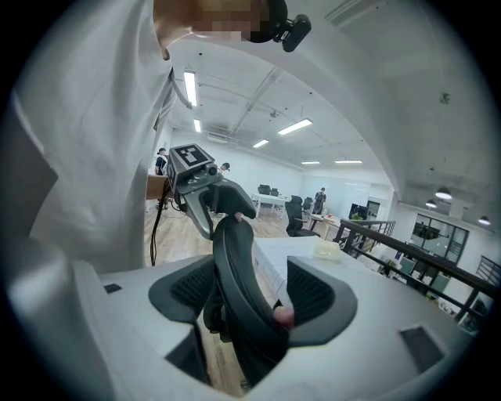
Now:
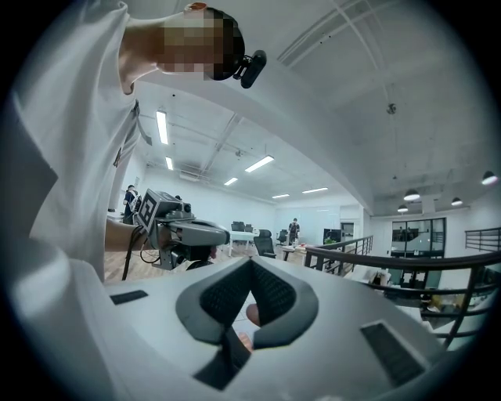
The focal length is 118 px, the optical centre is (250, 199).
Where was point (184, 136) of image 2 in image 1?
[212, 96]
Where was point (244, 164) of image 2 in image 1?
[277, 126]
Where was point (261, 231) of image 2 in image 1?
[293, 197]
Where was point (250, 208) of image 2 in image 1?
[277, 173]
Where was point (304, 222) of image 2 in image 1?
[331, 192]
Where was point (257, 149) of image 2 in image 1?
[293, 110]
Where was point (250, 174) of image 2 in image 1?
[282, 137]
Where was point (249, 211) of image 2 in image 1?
[276, 175]
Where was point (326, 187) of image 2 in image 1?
[361, 160]
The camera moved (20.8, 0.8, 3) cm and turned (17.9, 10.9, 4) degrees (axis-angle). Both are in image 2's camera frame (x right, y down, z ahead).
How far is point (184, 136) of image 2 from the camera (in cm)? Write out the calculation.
Match in image 1: (212, 96)
Lens distortion: too large to triangulate
Depth ≈ 290.5 cm
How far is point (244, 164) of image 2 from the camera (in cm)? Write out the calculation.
Match in image 1: (277, 126)
Lens distortion: too large to triangulate
Depth ≈ 457.5 cm
